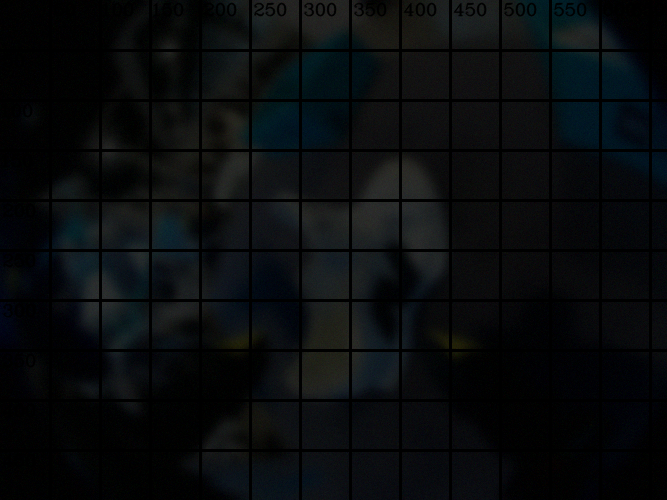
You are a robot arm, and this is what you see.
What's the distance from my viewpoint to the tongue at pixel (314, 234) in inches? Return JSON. {"estimate_in": 5.2}
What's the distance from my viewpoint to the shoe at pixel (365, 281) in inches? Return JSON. {"estimate_in": 7.0}
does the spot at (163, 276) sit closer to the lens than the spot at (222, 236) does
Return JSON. {"estimate": false}
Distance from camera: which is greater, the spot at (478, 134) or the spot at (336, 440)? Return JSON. {"estimate": "spot at (336, 440)"}
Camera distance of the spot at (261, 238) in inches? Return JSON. {"estimate_in": 22.5}
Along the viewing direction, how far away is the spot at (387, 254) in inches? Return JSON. {"estimate_in": 7.9}
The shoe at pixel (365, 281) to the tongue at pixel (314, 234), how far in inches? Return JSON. {"estimate_in": 2.6}
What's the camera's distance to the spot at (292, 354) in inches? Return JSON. {"estimate_in": 14.8}
